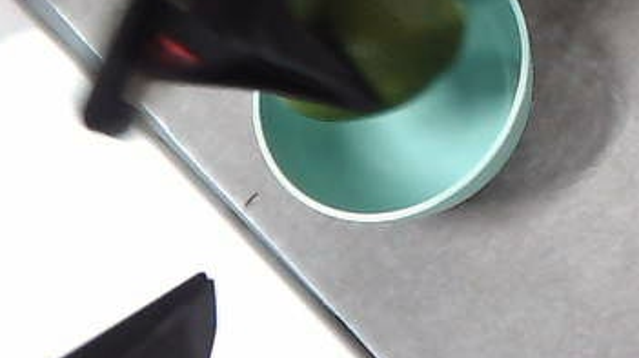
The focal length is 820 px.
After a 7.5 cm push forward along its pointing axis, is the end effector still shy of the avocado at pixel (381, 29)? Answer yes or no.
Yes
Which way must you shift to be aligned with the avocado at pixel (381, 29): left or right?
left
